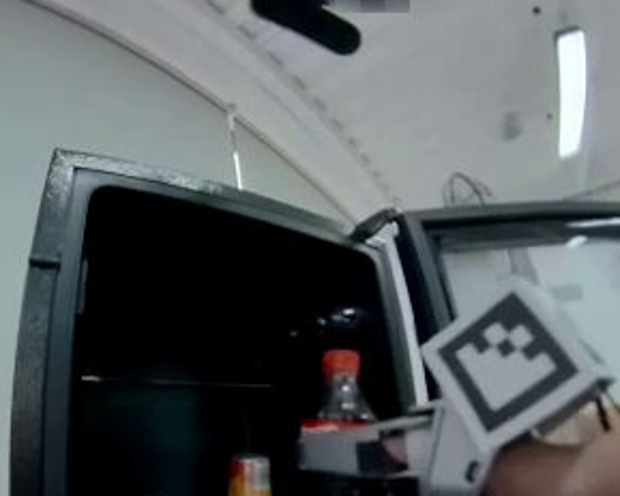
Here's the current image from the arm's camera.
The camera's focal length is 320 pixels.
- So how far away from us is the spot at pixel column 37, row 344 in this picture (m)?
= 0.145
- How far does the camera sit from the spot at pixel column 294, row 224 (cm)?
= 36.3
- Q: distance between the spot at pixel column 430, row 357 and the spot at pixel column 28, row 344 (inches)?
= 9.5
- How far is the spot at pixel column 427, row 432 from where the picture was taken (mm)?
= 173
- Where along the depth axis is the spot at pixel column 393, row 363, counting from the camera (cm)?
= 34.7
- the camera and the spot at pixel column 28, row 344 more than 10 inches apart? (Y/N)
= N.
